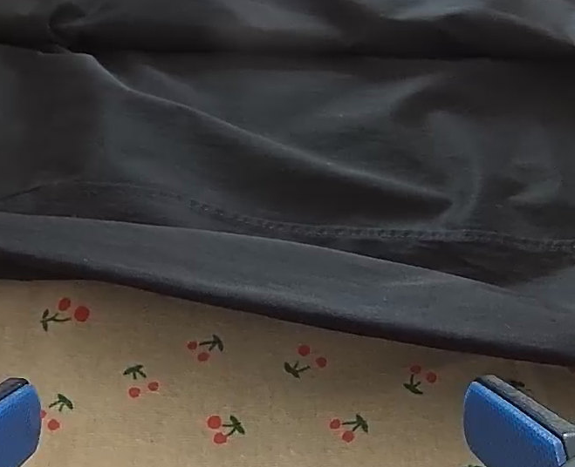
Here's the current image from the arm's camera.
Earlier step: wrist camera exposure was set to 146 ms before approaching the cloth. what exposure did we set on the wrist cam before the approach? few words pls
146 ms
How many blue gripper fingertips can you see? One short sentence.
There are two blue fingertips in view.
What depth does the camera see pixel x=129, y=57 at, in inches?
12.9 inches
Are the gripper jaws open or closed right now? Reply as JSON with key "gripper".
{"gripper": "open"}
Say the depth of the cherry-print bedsheet at pixel x=166, y=407. In inches, please.
8.2 inches
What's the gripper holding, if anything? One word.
Nothing
Please report the distance between the lens and pixel x=517, y=267. In inches, please.
9.4 inches
is pixel x=309, y=362 closer than 4.1 inches to the camera
No
